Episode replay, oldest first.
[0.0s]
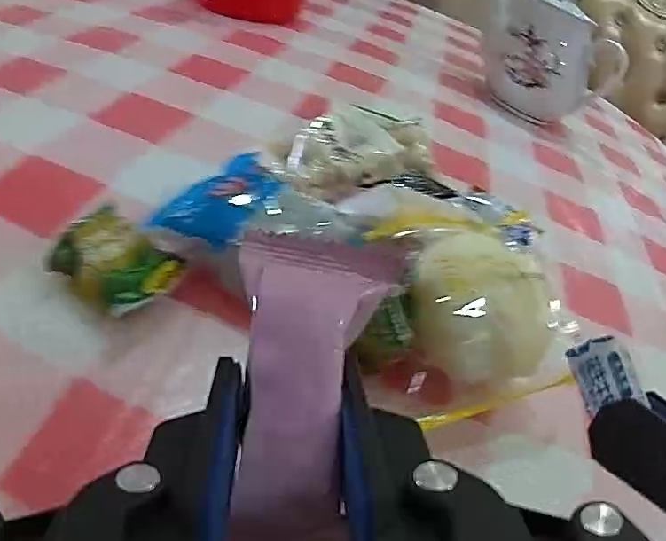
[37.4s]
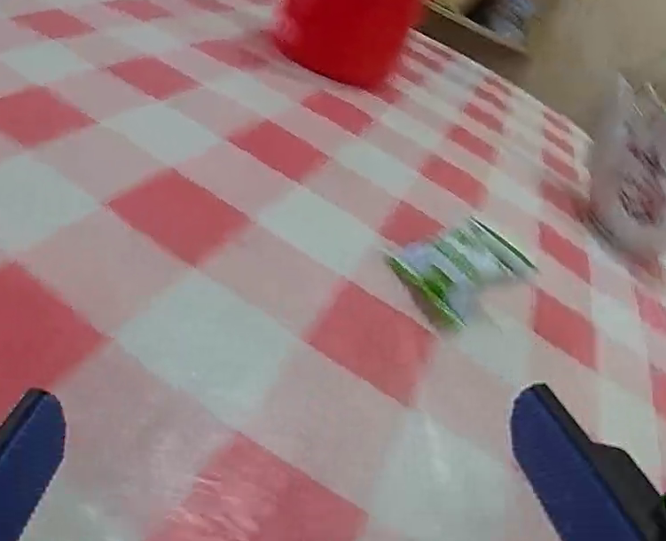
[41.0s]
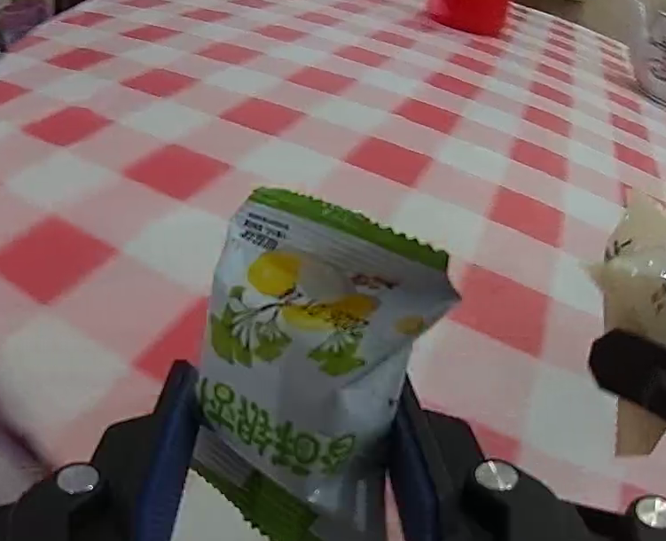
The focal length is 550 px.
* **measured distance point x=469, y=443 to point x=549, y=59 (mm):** 844
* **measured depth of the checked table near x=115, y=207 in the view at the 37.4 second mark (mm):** 245
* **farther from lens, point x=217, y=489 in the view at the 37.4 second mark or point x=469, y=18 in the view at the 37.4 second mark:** point x=469, y=18 in the view at the 37.4 second mark
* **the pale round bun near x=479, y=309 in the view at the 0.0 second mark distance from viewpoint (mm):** 219
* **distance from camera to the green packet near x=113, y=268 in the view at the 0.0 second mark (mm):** 211
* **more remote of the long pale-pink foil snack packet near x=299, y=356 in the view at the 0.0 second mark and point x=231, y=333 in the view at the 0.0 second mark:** point x=231, y=333 in the view at the 0.0 second mark
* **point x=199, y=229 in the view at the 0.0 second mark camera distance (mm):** 228
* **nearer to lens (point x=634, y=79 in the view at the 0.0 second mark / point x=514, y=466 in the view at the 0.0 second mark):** point x=514, y=466 in the view at the 0.0 second mark
